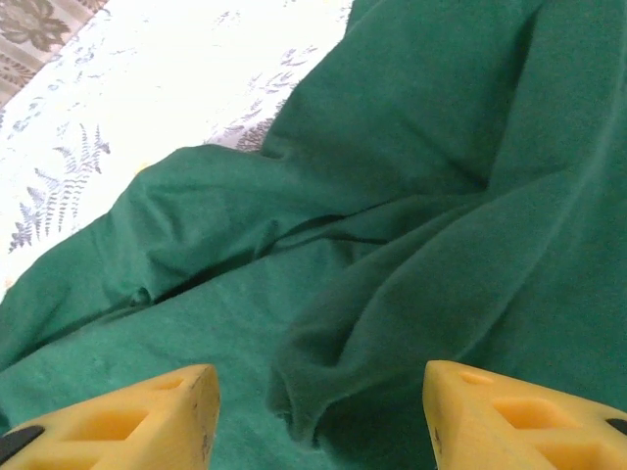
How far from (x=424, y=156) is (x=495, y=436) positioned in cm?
14.7

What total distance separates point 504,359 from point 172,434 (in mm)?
94

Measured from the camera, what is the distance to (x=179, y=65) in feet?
1.028

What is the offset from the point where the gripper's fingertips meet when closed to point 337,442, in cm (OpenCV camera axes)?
(0.4, 1.9, 0.7)

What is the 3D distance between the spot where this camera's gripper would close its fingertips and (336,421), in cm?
1.7

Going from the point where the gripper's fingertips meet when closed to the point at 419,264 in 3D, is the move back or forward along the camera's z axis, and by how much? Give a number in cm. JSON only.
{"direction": "forward", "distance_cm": 2.0}

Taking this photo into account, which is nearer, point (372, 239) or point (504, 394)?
point (504, 394)

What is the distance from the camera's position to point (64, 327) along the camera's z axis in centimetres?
28.8

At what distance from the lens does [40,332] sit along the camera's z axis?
29.8cm

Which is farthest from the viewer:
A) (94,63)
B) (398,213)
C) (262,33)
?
(94,63)

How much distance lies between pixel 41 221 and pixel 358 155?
0.322m

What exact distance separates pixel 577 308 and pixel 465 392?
7.4 cm

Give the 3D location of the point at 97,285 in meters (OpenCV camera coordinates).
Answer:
(-0.162, 0.037, 0.280)

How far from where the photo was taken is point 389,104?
0.192 m

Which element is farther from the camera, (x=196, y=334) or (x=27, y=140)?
(x=27, y=140)

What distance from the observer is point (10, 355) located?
304 mm

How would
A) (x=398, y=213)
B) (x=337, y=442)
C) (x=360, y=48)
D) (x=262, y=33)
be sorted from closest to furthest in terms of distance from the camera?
(x=337, y=442) → (x=398, y=213) → (x=360, y=48) → (x=262, y=33)

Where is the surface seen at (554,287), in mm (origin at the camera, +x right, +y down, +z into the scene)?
(77, 17, 122)

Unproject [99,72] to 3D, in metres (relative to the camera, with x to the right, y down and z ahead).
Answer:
(-0.212, -0.158, 0.369)

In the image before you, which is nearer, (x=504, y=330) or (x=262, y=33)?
(x=504, y=330)

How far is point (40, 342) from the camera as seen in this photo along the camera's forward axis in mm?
296

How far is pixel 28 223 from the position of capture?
1.192ft

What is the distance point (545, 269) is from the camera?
12.2 cm

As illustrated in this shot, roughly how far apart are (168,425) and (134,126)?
31.4 centimetres

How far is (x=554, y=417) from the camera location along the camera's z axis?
0.221ft

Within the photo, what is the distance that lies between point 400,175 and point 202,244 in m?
0.116

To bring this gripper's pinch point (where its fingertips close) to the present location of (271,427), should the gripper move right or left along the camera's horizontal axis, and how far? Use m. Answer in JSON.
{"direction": "left", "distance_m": 0.023}
